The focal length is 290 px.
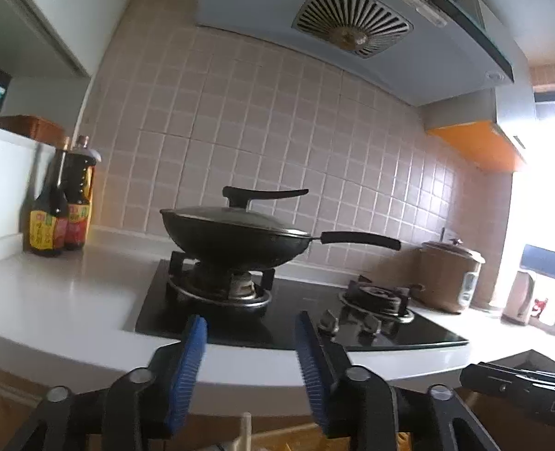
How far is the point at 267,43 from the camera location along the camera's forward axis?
0.821 meters

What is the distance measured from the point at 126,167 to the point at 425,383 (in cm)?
88.4

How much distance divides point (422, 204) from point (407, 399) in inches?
46.22

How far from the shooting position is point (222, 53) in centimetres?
78.2

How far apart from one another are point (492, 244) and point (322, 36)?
1.209 metres

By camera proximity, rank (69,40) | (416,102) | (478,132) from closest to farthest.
(69,40) → (478,132) → (416,102)

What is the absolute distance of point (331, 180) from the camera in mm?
939

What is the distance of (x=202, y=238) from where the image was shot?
0.461m

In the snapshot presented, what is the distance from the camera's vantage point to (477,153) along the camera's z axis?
41.57 inches

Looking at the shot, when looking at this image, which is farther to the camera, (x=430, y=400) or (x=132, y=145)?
(x=132, y=145)

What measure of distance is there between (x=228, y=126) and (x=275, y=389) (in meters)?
0.735

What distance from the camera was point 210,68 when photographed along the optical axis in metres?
0.777

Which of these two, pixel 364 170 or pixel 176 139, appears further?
pixel 364 170

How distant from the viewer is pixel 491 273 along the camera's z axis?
3.640 feet

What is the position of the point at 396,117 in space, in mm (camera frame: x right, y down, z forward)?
(474, -432, 1001)

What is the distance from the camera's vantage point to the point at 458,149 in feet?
3.610

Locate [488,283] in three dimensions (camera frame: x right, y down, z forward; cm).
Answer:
(106.2, 25.2, 111.0)

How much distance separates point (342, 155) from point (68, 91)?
91.6 cm

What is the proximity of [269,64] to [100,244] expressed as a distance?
770 millimetres

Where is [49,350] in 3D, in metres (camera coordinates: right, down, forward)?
(-0.237, 0.127, 0.204)

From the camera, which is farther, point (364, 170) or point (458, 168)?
point (458, 168)

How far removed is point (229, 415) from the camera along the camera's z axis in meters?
0.266

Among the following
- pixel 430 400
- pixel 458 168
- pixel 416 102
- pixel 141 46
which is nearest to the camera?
pixel 430 400
